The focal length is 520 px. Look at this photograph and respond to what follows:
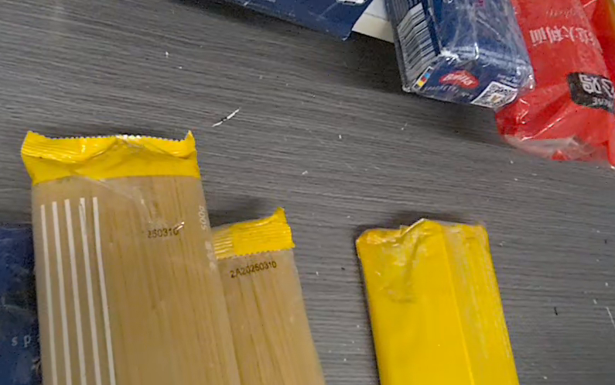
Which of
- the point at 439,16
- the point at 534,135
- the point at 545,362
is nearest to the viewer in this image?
the point at 439,16

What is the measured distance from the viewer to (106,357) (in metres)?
0.21

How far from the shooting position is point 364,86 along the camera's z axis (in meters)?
0.40

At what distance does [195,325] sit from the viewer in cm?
23.3

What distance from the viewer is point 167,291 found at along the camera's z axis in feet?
0.76

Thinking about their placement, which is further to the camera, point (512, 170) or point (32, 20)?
point (512, 170)

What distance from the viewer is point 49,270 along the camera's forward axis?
21.3 centimetres

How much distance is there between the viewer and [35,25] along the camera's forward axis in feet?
0.98

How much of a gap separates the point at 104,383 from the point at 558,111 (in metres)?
0.28

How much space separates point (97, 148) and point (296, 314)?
12.8 centimetres

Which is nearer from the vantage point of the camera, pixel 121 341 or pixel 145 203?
pixel 121 341

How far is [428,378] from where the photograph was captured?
11.87 inches

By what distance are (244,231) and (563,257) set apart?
0.26 metres

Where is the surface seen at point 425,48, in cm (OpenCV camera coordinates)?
(6.3, -7.5, 30.0)

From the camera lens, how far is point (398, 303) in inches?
12.50

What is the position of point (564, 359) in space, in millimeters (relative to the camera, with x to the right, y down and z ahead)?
(168, 105, 377)

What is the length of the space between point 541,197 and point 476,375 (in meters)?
0.18

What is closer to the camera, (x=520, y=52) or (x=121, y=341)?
(x=121, y=341)

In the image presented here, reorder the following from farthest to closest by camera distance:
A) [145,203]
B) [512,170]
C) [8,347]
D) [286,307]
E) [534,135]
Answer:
[512,170], [534,135], [286,307], [145,203], [8,347]

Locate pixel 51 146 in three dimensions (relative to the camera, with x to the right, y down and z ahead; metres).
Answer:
(-0.125, -0.021, 0.238)

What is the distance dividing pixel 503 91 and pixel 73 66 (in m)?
0.26

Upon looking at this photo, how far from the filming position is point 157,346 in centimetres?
22.1

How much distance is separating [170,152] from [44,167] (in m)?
0.06
